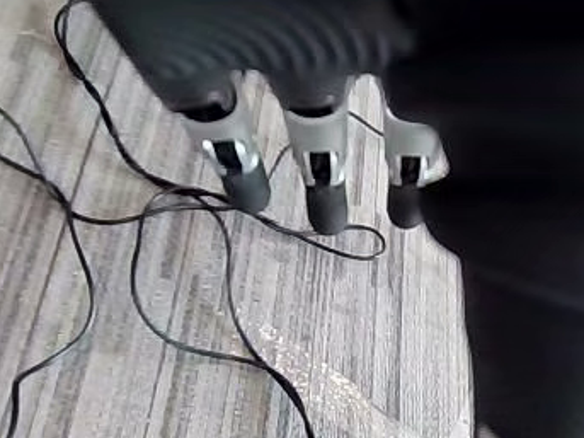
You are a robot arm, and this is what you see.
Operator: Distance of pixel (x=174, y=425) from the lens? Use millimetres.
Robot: 541 millimetres.
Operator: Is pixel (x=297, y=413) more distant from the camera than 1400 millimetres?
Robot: no
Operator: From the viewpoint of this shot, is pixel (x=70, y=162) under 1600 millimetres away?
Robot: yes
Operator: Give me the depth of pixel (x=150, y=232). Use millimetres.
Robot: Maybe 631 millimetres.
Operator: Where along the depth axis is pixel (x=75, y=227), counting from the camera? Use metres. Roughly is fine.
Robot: Close to 0.62 metres.
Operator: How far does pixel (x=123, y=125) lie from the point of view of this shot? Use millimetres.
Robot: Somewhere near 687 millimetres.
